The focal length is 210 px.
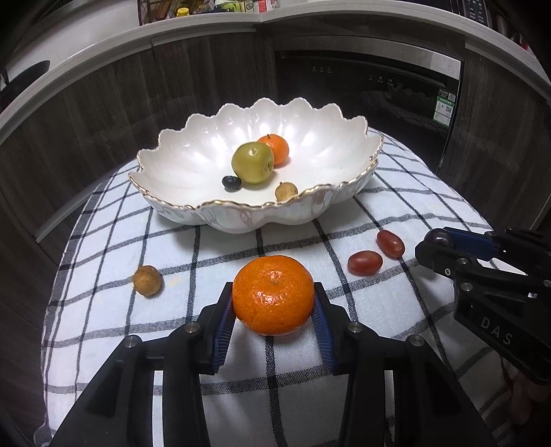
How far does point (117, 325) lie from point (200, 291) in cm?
8.7

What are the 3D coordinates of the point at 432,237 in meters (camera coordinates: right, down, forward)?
(0.121, 0.002, 0.125)

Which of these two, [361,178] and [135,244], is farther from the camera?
[135,244]

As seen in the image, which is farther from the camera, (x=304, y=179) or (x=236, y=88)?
(x=236, y=88)

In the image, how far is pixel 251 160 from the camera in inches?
8.32

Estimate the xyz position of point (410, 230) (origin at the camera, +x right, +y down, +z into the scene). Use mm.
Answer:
(141, -4, 182)

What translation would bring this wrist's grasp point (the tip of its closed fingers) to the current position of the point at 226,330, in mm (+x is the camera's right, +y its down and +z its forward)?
(-20, 7, -47)

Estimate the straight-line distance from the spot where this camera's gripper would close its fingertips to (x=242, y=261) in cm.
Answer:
5.6

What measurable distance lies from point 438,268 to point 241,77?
2.482 ft

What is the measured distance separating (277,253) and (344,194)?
0.251ft

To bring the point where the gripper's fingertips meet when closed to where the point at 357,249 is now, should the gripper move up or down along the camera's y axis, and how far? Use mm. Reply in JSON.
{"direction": "up", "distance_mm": 22}

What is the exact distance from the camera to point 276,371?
11.5 centimetres

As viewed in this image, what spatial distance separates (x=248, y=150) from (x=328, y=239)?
4.87 inches

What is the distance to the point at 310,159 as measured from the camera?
277 mm

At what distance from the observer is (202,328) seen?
74 millimetres

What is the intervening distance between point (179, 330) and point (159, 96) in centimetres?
64.1

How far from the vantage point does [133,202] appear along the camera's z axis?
0.254m

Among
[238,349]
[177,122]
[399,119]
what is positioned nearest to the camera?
[238,349]

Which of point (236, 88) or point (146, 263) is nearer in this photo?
point (146, 263)

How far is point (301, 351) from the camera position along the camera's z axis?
0.124m

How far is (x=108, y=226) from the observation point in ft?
0.732

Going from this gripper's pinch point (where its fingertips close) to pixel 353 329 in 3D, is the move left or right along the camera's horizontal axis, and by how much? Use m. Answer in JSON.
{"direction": "right", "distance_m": 0.032}

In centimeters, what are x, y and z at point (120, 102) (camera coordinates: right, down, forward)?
(-40.9, -35.8, 37.7)

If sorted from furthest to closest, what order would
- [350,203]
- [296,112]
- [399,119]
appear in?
[399,119] > [296,112] > [350,203]

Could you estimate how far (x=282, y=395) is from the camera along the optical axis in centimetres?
10.3

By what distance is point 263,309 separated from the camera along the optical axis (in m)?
0.092

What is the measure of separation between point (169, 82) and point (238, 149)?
0.483m
